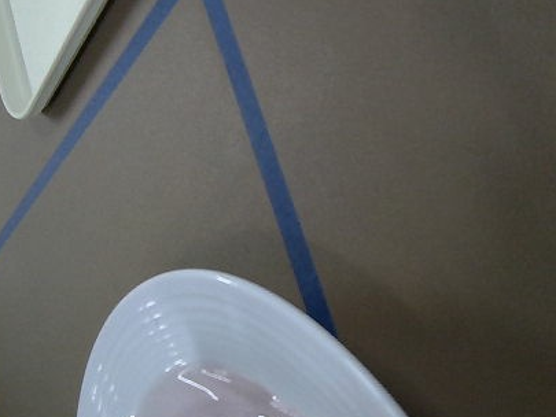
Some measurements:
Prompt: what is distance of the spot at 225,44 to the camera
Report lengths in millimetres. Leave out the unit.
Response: 229

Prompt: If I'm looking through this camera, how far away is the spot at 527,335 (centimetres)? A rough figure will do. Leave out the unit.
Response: 15

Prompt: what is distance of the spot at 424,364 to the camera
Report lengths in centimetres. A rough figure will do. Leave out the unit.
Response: 17

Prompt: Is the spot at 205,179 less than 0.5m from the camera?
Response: Yes

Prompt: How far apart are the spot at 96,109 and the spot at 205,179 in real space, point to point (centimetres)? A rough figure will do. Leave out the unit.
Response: 10

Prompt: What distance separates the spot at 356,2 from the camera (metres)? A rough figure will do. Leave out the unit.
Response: 0.18

